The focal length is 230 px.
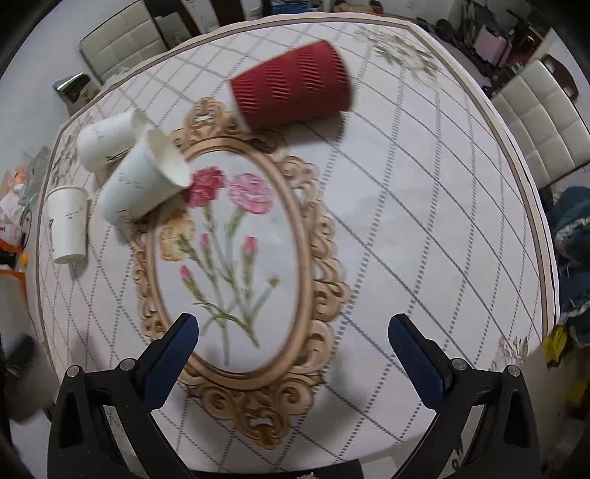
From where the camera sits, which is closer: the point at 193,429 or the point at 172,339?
the point at 172,339

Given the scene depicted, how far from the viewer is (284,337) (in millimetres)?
183

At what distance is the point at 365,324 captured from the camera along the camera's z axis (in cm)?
18.1

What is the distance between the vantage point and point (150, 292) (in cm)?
19.4

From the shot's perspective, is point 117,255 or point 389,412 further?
point 117,255

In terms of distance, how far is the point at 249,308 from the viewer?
18.8 centimetres

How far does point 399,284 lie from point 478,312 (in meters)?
0.109

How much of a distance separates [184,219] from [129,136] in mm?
129

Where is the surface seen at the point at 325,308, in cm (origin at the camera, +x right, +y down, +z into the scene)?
(2.7, 4.9, 18.5)

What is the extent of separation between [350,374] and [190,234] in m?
0.195

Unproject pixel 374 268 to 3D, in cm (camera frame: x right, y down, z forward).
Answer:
(7.1, 1.6, 18.8)

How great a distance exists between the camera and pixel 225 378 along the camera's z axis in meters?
0.179

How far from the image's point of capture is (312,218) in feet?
0.646

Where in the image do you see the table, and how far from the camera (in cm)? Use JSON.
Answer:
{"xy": [424, 229], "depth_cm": 19.1}

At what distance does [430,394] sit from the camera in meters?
0.061

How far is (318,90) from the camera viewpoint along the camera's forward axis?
6.18 inches

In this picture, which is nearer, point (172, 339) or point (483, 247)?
point (172, 339)

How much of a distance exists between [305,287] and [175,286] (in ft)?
0.401
